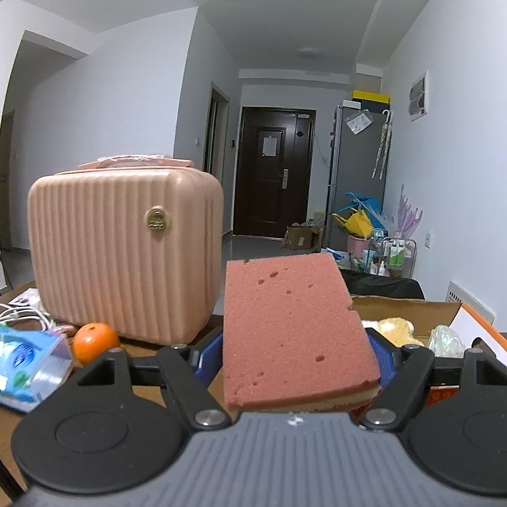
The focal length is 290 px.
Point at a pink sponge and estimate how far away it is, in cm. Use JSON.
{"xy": [295, 332], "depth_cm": 13.2}
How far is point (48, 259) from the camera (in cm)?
31.4
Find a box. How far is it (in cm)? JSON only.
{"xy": [408, 304], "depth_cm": 44.2}
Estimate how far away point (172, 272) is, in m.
0.319
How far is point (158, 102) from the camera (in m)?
2.168
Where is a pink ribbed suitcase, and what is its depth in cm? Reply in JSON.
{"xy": [123, 257], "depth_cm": 31.4}
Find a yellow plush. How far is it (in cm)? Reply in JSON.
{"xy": [398, 330], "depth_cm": 36.5}
